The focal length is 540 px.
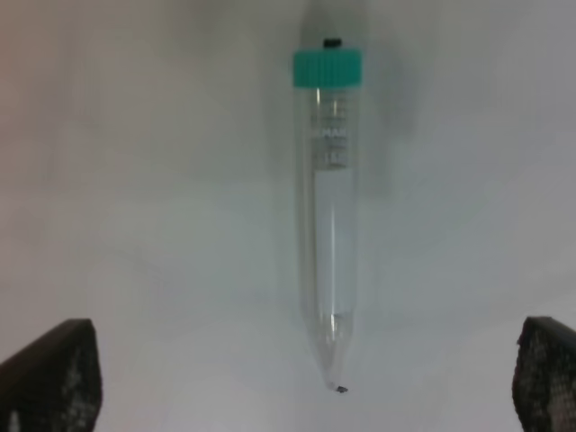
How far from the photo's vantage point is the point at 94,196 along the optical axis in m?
0.20

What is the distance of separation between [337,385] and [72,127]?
139 millimetres

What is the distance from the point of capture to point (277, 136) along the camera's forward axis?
0.625 feet

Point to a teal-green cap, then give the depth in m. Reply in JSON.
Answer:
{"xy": [327, 68], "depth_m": 0.170}

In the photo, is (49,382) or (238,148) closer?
(49,382)

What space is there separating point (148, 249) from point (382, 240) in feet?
0.29

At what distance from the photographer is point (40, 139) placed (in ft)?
0.64

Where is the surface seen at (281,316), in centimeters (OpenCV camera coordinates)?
(-0.2, 3.7, 20.8)

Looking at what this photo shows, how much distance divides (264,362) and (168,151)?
0.09 metres

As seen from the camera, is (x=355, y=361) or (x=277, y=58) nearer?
(x=277, y=58)

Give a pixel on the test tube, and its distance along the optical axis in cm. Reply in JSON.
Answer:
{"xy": [328, 225], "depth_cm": 19.7}

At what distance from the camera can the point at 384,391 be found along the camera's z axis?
0.705 feet

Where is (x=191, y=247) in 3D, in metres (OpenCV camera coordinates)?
(-0.035, 0.011, 0.202)

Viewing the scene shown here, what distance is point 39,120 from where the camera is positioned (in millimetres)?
192

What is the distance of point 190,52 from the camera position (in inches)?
7.27

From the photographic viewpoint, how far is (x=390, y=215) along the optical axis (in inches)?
7.73

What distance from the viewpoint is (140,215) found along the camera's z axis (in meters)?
0.20

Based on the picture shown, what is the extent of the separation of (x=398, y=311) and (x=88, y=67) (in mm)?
141

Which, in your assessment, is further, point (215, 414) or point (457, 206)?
point (215, 414)
